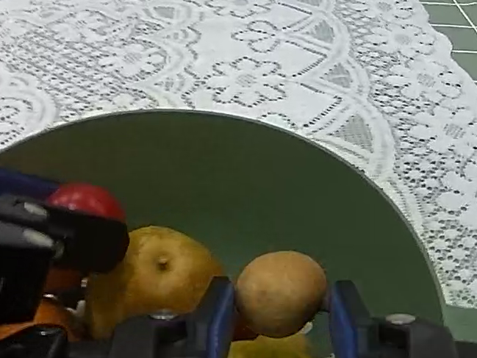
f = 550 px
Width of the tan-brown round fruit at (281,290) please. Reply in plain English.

The breadth of the tan-brown round fruit at (281,290) is about 2.2cm.

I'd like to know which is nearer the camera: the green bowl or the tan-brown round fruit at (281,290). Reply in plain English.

Of the tan-brown round fruit at (281,290) and the green bowl, the one nearer the lens is the tan-brown round fruit.

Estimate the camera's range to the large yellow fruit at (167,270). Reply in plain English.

Measured from the camera, the large yellow fruit at (167,270) is 18.9cm away.

